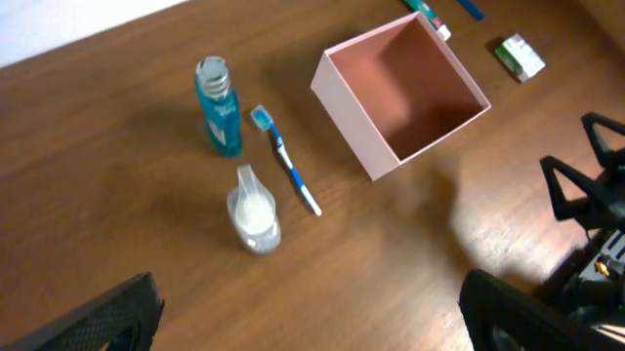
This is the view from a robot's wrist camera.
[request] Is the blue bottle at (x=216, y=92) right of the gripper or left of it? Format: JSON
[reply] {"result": "left"}
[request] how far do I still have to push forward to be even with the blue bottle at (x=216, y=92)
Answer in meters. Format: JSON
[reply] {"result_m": 0.258}
